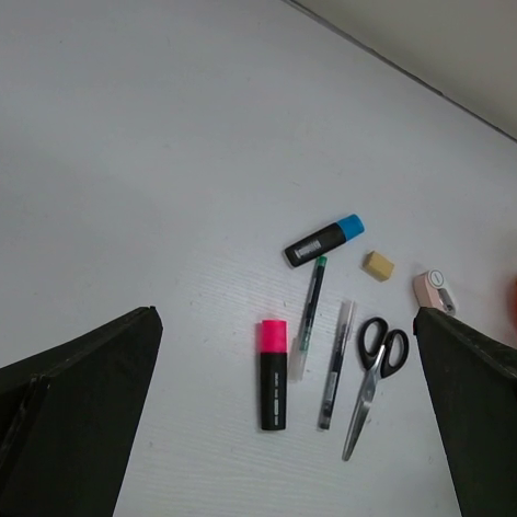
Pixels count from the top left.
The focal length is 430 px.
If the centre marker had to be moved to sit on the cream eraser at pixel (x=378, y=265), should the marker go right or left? right
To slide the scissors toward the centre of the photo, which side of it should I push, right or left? right
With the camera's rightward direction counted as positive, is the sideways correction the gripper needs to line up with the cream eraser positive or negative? positive
